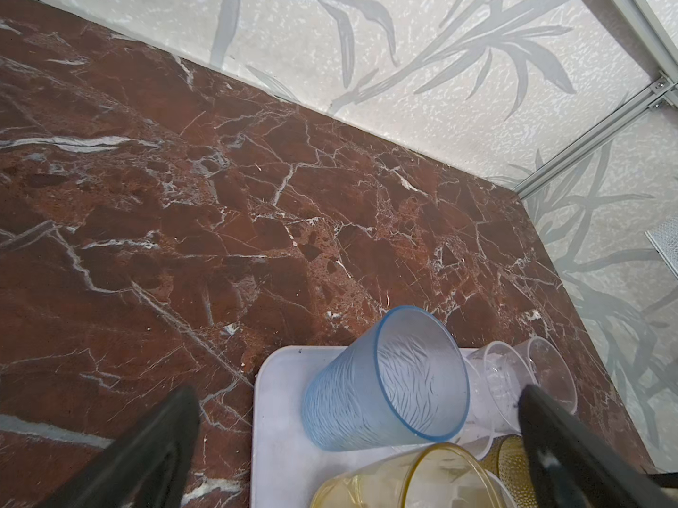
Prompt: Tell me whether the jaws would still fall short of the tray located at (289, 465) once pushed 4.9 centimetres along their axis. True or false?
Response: True.

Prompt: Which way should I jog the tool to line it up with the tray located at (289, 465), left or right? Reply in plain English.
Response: In this image, the tray located at (289, 465) sits on the gripper's left.

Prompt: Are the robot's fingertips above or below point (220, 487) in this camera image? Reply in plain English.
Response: In the camera image, the robot's fingertips are above point (220, 487).

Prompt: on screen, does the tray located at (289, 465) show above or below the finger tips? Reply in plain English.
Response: In the photo, the tray located at (289, 465) is below the finger tips.

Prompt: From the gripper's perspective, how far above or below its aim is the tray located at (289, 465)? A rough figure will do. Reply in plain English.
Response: Looking through the wrist camera, the vertical separation between the gripper's forward line and the tray located at (289, 465) is 20 centimetres down.

